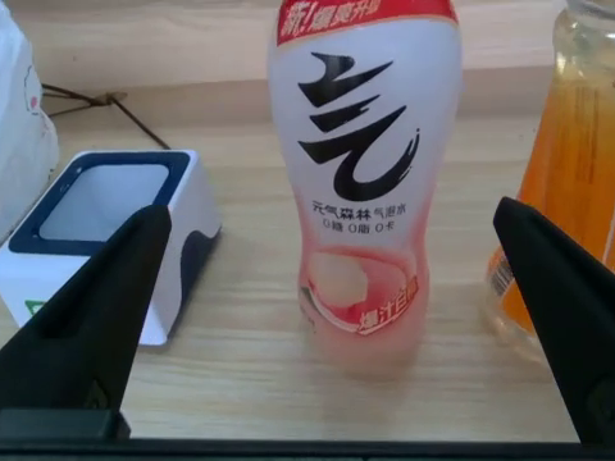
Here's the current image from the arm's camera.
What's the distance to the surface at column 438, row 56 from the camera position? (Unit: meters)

0.119 m.

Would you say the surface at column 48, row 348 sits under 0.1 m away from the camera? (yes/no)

Yes.

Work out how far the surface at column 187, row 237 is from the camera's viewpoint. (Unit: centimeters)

25.6 cm.

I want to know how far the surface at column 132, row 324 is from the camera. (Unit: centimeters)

9.1 cm.

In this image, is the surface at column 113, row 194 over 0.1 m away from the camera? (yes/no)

Yes.

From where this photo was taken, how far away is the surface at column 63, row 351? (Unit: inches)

2.8 in.

